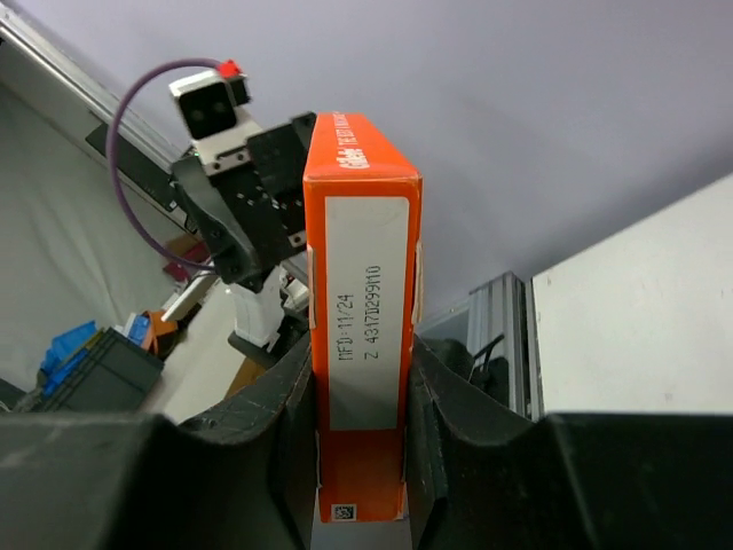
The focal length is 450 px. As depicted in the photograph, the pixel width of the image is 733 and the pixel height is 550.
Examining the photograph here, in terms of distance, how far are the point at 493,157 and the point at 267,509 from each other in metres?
0.675

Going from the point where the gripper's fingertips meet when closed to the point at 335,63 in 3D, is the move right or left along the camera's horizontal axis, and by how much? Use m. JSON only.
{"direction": "left", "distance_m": 0.038}

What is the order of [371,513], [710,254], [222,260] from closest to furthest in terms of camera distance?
[371,513] → [222,260] → [710,254]

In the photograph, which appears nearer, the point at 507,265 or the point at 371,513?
the point at 371,513

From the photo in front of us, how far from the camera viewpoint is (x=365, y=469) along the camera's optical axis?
11.7cm

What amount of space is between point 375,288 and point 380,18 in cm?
58.9

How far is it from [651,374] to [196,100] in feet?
1.689

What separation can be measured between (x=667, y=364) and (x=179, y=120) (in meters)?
0.770

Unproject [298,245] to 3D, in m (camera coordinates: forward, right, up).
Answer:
(0.361, -0.052, 0.022)

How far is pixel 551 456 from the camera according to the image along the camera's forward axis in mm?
31

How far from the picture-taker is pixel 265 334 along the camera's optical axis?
2.018 ft

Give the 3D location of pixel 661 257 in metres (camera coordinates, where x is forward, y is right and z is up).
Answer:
(0.569, 0.379, 0.021)

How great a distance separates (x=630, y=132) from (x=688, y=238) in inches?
6.39

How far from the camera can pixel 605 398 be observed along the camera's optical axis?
1.642ft

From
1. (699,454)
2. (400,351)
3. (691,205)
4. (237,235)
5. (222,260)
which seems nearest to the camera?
(699,454)

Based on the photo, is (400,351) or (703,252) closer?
(400,351)

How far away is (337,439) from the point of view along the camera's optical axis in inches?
4.39

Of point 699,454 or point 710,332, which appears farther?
point 710,332

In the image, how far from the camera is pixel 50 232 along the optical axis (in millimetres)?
2534

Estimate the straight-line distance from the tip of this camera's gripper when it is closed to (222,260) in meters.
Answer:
0.212

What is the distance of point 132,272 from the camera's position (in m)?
2.740

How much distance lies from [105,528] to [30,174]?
3.266m

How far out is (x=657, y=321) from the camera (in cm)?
51.2

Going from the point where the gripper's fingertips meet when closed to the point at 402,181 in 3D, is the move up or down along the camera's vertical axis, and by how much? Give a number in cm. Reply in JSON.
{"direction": "up", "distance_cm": 3.6}

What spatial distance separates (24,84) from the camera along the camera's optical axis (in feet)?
8.732

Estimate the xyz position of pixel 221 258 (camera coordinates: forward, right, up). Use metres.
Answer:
(0.333, -0.105, 0.011)

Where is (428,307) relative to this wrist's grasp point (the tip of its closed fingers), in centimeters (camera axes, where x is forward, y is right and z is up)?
(75.6, 13.3, -5.0)
